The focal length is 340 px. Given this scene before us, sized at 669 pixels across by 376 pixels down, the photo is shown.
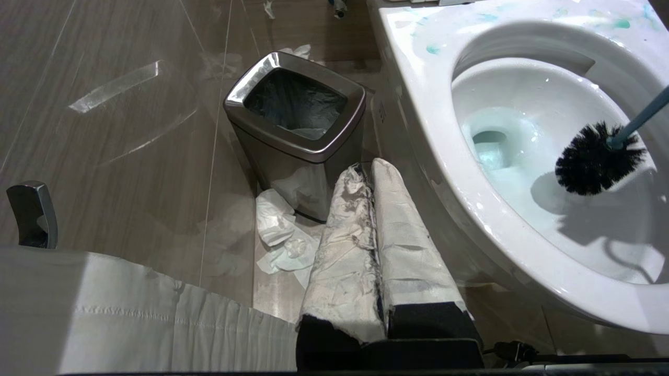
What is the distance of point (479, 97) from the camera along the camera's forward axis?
1.951 feet

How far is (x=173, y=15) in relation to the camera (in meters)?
0.486

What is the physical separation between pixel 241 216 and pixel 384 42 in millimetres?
442

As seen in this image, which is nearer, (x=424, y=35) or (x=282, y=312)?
(x=424, y=35)

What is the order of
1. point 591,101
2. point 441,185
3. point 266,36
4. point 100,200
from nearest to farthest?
point 100,200, point 441,185, point 591,101, point 266,36

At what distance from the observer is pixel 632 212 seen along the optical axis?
462 mm

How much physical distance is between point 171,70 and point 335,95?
0.288m

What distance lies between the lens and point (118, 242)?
332 mm

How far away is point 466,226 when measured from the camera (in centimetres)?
38.5

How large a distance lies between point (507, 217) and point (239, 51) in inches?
27.84

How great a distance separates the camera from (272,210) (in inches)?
32.51

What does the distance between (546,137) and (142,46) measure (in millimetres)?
625

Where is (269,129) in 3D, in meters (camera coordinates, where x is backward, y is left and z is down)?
(-0.586, 0.112, -0.109)

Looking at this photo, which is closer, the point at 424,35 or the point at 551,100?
the point at 424,35

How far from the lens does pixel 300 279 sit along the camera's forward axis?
77.3cm

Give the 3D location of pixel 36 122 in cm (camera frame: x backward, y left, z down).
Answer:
(-25.7, 22.4, -5.3)

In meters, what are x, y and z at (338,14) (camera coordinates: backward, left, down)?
(-0.968, -0.011, -0.506)

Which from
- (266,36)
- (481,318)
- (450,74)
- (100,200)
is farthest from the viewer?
(266,36)

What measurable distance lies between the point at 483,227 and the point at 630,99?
352mm

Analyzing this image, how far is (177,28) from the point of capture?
49.3 centimetres

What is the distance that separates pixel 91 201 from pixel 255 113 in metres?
0.400

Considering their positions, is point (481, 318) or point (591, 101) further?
point (481, 318)

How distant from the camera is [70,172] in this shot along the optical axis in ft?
0.932
